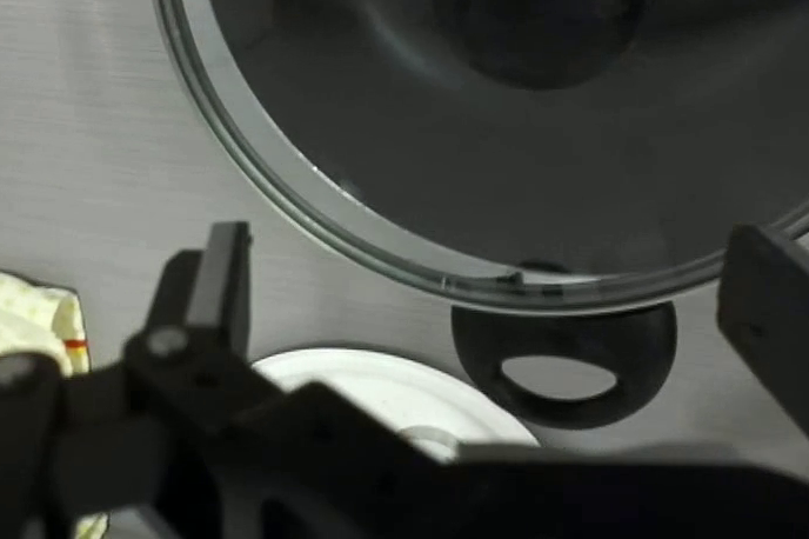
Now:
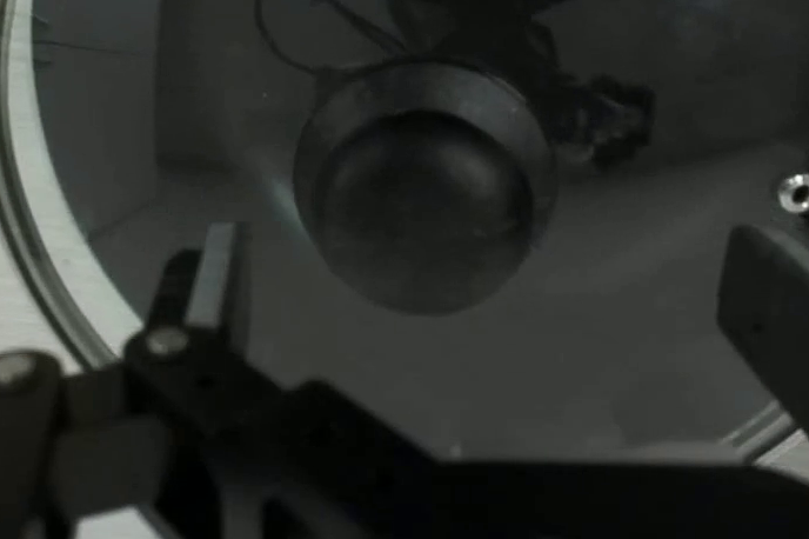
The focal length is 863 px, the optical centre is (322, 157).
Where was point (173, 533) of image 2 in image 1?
on the gripper
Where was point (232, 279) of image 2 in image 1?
on the gripper
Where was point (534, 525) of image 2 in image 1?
on the gripper
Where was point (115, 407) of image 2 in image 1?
on the gripper
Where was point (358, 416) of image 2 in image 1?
on the gripper
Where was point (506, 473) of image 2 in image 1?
on the gripper
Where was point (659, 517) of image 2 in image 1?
on the gripper
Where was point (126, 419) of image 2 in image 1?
on the gripper
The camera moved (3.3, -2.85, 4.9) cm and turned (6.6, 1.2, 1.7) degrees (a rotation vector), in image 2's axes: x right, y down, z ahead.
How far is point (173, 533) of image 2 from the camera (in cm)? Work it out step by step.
In image 1: it moves with the camera, so can't triangulate
Depth ≈ 11.3 cm
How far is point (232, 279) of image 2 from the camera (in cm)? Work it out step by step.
In image 1: it moves with the camera, so can't triangulate
Depth ≈ 13.5 cm
